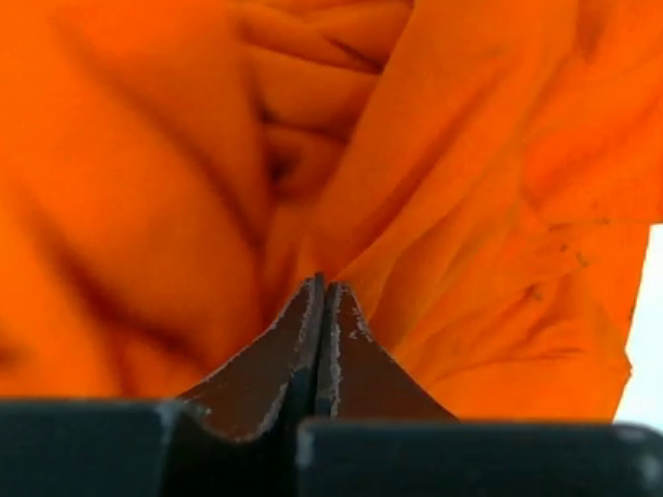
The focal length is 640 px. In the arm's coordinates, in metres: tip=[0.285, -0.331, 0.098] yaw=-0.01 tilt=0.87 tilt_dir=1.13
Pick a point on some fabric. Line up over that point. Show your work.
Fabric: at (101, 153)
Going straight down, the gripper lands at: (255, 255)
Offset right in the picture: about -0.044 m
Offset up in the picture: about 0.033 m
Picture right, in the arm's axes = (cos(yaw), sin(yaw)) = (cos(-0.01), sin(-0.01)) = (1.000, -0.010)
Picture up, in the arm's axes = (-sin(yaw), cos(yaw)) = (0.010, 1.000)
Move = offset right * picture right + offset up * picture up = -0.044 * (1.000, -0.010) + 0.033 * (0.010, 1.000) = (-0.044, 0.033) m
New position = tip + move = (0.285, -0.331) + (-0.044, 0.033) = (0.241, -0.298) m
Length of the move = sqrt((-0.044)^2 + 0.033^2) = 0.055 m
Already lined up (within 0.02 m)? 0.055 >= 0.02, so no
